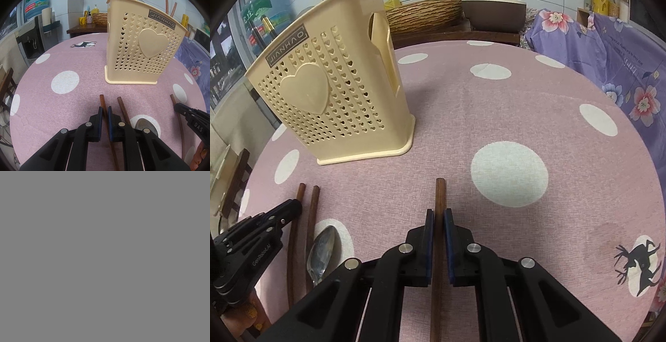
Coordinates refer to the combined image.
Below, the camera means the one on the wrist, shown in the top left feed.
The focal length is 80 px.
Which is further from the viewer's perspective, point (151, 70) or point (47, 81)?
point (47, 81)

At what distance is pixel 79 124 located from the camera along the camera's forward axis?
114 millimetres

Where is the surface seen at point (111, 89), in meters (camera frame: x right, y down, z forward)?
(0.013, 0.002, 0.158)

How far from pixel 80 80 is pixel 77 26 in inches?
33.14

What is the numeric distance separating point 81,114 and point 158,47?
0.543ft

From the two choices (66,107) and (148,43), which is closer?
(148,43)

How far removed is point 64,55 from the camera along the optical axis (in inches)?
9.17

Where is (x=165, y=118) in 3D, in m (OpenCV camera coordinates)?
(0.121, 0.061, 0.121)

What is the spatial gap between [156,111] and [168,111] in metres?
0.037

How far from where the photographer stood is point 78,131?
0.063m

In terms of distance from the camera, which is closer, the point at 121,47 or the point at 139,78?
the point at 121,47

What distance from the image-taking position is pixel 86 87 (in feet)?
0.519

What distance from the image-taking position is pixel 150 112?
0.130 meters

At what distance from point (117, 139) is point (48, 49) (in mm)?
856

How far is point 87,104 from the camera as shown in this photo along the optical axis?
0.445 ft

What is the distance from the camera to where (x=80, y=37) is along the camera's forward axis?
0.348 metres

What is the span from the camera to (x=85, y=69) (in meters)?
0.191
